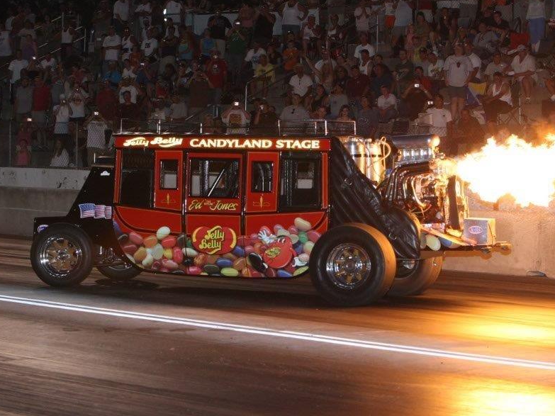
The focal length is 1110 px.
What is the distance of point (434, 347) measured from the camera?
10533 mm

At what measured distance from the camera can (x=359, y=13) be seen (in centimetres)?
2611

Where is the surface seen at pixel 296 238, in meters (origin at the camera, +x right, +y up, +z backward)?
(0.24, -0.38, -13.80)

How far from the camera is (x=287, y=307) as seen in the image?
13.4 metres

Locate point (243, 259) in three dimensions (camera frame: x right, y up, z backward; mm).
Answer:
(-431, -655, -14021)

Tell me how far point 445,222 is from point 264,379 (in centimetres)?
535

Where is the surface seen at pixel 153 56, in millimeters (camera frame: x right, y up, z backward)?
(-3338, 4083, -29821)

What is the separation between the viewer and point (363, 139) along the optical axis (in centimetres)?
1421

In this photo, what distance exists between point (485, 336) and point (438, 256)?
2610mm

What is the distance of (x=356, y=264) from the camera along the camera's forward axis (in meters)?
13.3

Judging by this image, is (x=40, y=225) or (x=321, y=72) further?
(x=321, y=72)

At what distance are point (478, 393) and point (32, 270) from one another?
1001 cm

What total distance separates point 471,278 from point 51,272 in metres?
6.34

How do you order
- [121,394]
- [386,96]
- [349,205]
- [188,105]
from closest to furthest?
[121,394] → [349,205] → [386,96] → [188,105]

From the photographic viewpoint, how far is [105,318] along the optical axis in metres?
12.2

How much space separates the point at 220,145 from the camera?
14.1m

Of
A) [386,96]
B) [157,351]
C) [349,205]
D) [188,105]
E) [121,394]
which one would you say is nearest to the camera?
[121,394]

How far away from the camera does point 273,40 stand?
27.7 m

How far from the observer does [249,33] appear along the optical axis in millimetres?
28364

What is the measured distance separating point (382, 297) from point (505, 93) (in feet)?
28.7

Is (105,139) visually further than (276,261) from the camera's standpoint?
Yes

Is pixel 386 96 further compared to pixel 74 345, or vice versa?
pixel 386 96

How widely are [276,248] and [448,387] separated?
5.30 meters
